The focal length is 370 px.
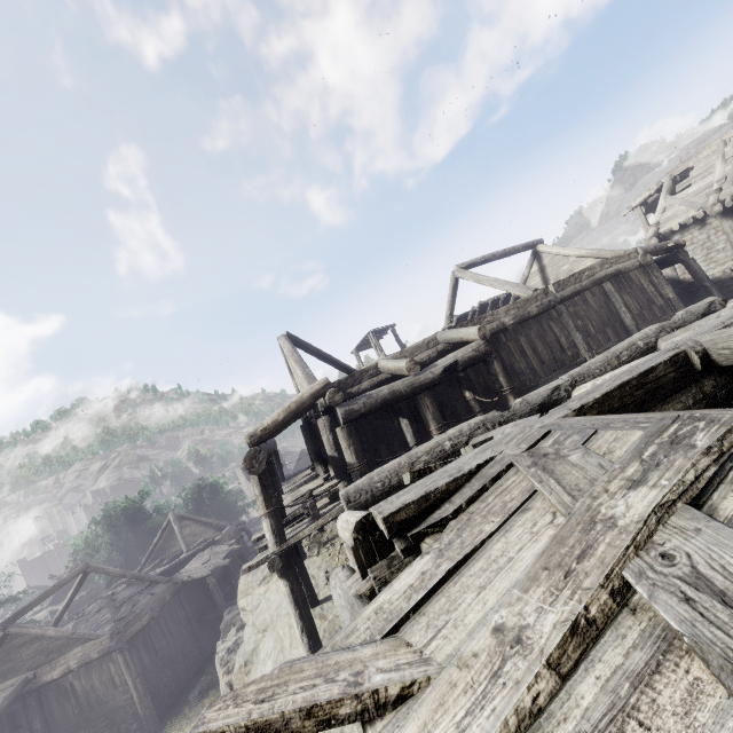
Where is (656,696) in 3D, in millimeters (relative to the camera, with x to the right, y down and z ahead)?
(1001, 1139, 1264)

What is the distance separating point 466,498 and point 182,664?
25752 millimetres

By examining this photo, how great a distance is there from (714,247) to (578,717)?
75.2ft

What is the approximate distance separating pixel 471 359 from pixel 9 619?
2529cm

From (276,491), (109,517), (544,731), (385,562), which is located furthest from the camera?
(109,517)

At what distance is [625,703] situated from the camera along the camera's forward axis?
130 centimetres

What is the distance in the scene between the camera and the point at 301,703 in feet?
6.15

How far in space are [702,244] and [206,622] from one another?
34.9 m

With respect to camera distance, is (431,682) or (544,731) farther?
(431,682)

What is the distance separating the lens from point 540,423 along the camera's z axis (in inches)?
152

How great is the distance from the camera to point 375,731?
5.93ft

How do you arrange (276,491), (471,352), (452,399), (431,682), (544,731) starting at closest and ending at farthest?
(544,731) < (431,682) < (471,352) < (276,491) < (452,399)

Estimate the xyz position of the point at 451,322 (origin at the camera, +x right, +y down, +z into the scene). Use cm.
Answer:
(484, -250, 2080)

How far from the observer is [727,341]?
13.4ft

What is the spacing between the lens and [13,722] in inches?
701

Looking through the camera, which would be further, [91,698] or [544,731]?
[91,698]

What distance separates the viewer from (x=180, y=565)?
27203 millimetres

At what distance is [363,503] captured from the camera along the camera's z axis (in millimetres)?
5199

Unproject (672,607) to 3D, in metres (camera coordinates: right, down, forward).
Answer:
(1.17, 0.92, 1.40)

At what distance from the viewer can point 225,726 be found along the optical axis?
185cm

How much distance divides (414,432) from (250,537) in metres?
29.1

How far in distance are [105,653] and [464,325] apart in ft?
74.0

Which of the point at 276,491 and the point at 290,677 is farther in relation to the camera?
the point at 276,491
